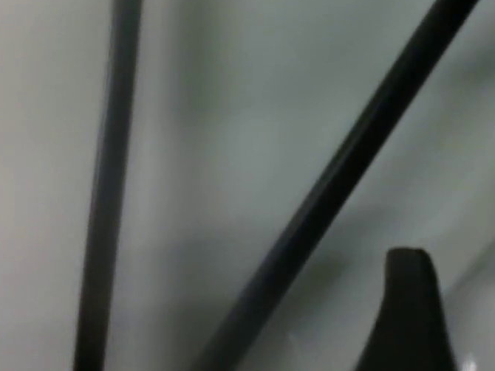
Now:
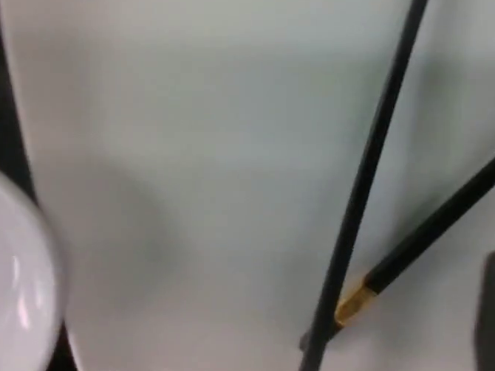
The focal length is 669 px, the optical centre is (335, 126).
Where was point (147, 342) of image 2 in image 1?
out of view
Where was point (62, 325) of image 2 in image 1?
out of view
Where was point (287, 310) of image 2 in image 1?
out of view
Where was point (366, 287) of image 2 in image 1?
out of view
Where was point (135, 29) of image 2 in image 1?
out of view
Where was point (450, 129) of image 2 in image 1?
[214, 192]
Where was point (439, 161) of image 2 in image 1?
[213, 241]
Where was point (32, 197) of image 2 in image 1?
out of view
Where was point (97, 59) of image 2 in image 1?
out of view
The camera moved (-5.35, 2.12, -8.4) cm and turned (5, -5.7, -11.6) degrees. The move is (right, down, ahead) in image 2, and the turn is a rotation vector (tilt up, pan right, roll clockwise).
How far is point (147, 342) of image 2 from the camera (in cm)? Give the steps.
In image 1: out of view, so can't triangulate
Estimated depth: about 25.7 cm
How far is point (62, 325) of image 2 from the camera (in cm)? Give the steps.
In image 1: out of view, so can't triangulate
Estimated depth: about 25.2 cm
